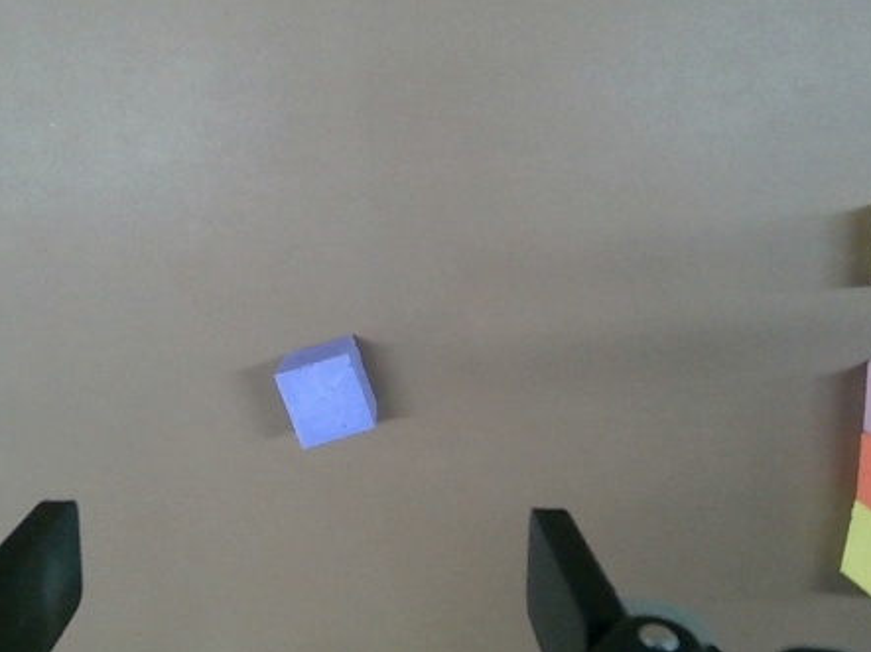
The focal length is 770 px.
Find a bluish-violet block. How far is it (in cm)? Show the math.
Position in the image: (322, 381)
Edge pixels: (286, 406), (368, 378)
Span in the image = √((368 − 286)² + (406 − 378)²) = 87 px
Actual span ≈ 6.5 cm
Depth = focal length × actual span / span in the image = 770 × 6.5 / 87 = 57.5 cm
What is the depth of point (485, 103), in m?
0.603
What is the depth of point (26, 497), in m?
0.646
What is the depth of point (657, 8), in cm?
59.3
